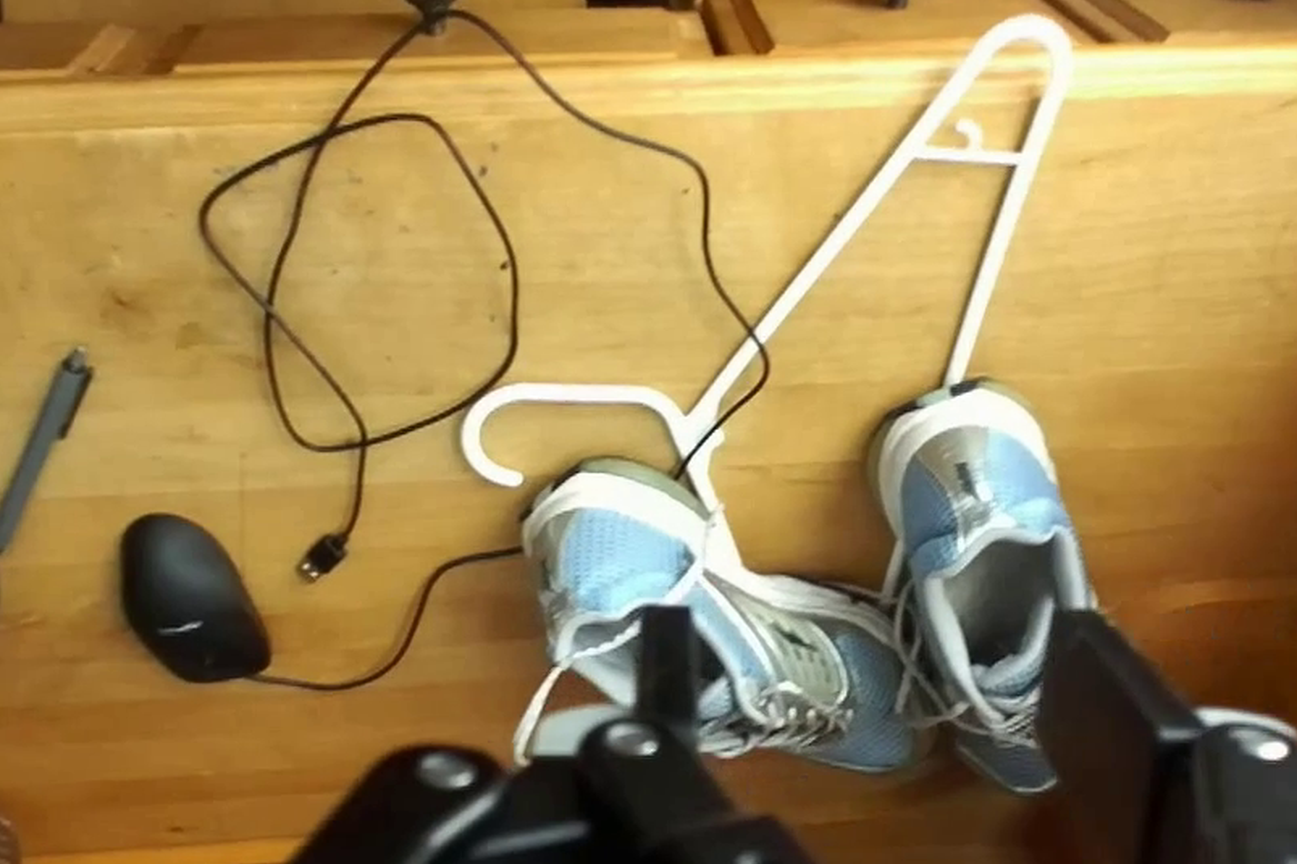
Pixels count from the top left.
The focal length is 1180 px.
Question: need width of the mouse
Report lengths in m. Just the number.
Answer: 0.061

Question: How long is it, the mouse (m)? Just the number.
Answer: 0.100

Question: What depth would a depth sensor at the camera report for the mouse (m)? Just the number.
Answer: 0.603

